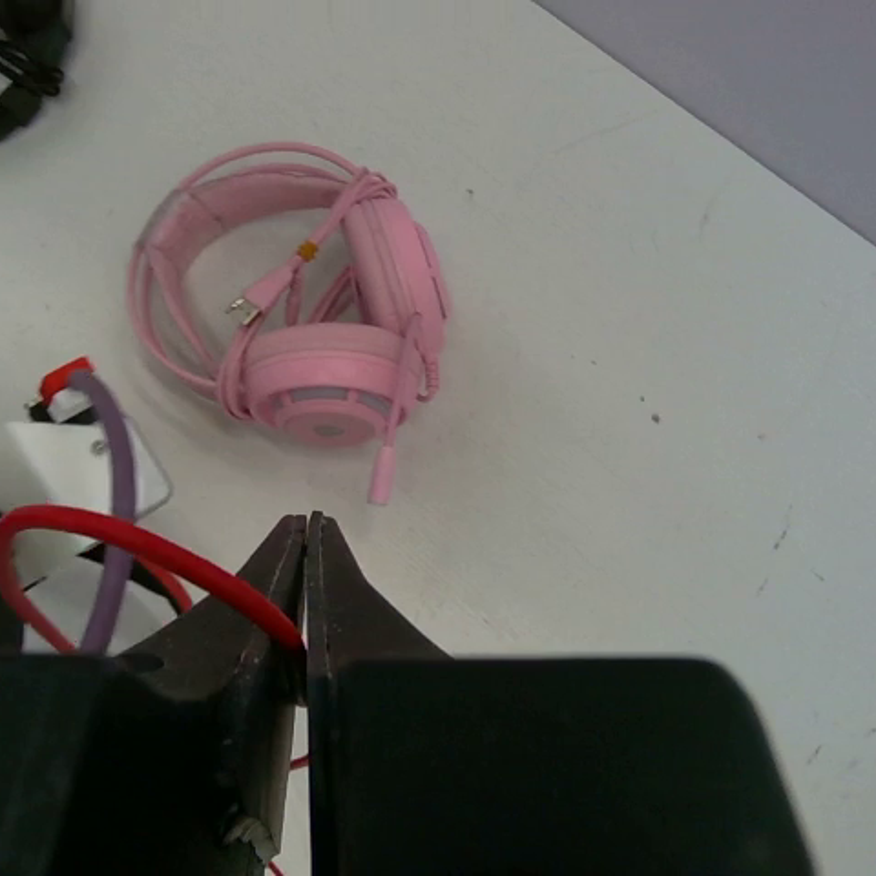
The true width of the pink headphones seen at 327,382 is 212 mm.
The pink headphones seen at 327,382 lies at roughly 382 mm from the camera.
